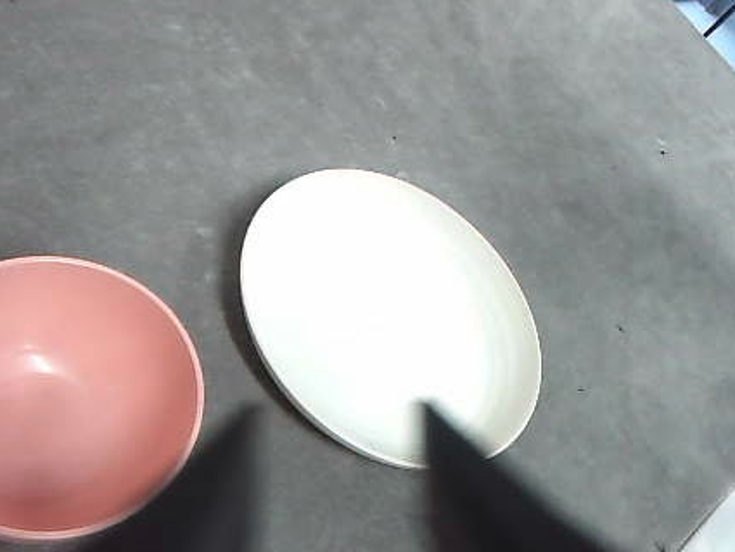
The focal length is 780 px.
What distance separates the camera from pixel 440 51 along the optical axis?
685 mm

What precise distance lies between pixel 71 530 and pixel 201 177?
0.789 feet

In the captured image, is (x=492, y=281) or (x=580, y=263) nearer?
(x=492, y=281)

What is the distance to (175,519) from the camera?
0.288 ft

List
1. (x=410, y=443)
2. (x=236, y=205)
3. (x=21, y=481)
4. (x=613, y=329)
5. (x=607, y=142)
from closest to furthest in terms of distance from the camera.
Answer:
(x=21, y=481), (x=410, y=443), (x=236, y=205), (x=613, y=329), (x=607, y=142)

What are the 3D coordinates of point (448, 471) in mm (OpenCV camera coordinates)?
(10, 24, 100)

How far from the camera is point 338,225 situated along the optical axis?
19.51 inches

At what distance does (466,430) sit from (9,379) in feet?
0.797

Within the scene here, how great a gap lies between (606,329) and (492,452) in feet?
0.603

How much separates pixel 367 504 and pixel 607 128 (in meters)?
0.480

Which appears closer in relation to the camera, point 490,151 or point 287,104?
point 287,104

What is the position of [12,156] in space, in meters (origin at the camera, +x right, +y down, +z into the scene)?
(-0.194, -0.065, 0.422)

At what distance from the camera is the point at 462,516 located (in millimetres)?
93

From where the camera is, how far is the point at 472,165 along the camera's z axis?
0.616 metres

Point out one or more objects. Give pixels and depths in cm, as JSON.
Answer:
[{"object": "plate", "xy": [388, 310], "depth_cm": 48.2}, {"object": "bowl", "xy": [40, 395], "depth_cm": 35.1}]

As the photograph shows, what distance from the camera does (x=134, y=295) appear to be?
1.163ft

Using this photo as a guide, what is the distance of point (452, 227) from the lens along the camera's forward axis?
1.730ft

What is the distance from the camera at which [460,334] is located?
1.628 feet
